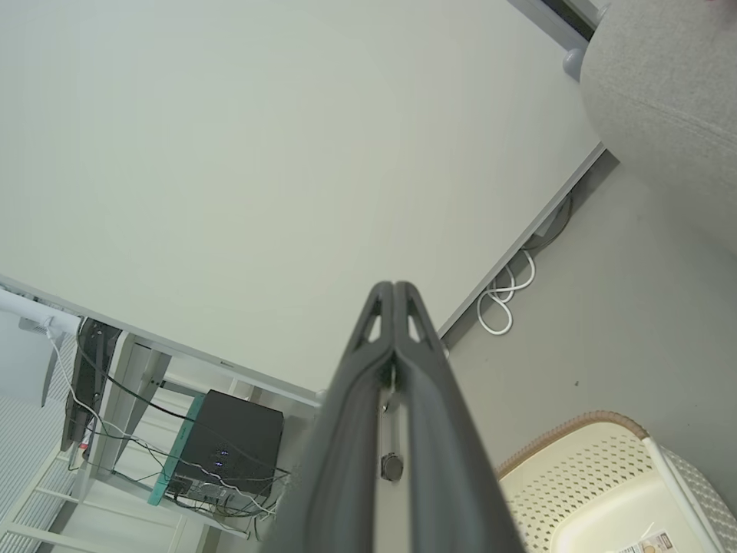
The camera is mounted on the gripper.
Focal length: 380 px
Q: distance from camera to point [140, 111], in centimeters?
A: ~65.1 cm
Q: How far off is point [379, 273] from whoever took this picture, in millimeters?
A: ~826 mm
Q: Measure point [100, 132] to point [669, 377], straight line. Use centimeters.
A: ~97.4 cm
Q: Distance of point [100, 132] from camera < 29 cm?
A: No
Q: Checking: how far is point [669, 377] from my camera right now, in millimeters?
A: ~469 mm
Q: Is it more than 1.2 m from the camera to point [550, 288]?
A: No
